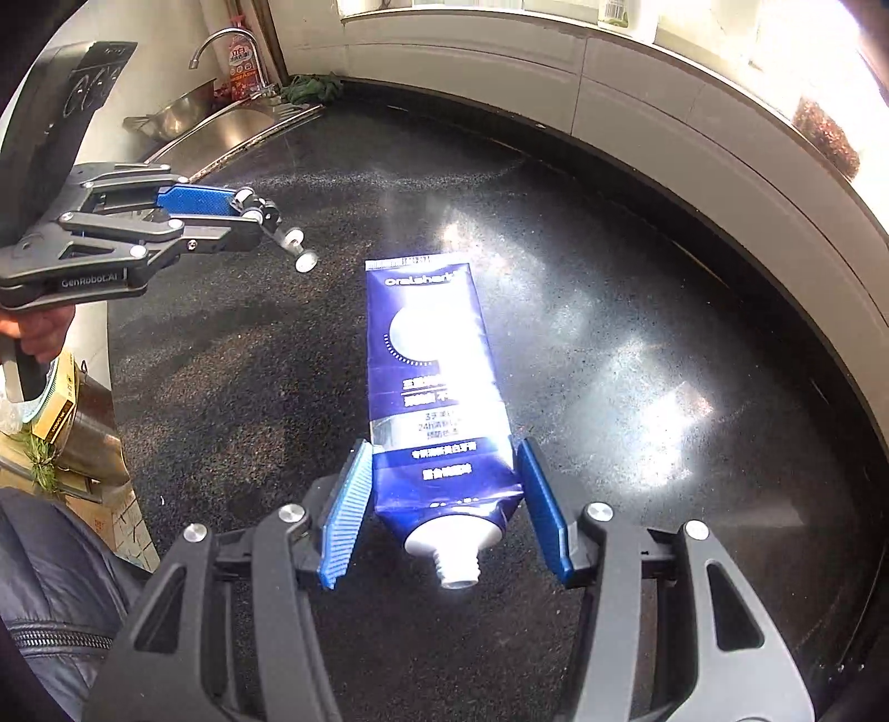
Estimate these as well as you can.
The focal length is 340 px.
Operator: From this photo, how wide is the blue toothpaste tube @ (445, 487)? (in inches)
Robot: About 2.0 in.
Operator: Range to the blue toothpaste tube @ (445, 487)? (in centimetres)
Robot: 10.8 cm, roughly.
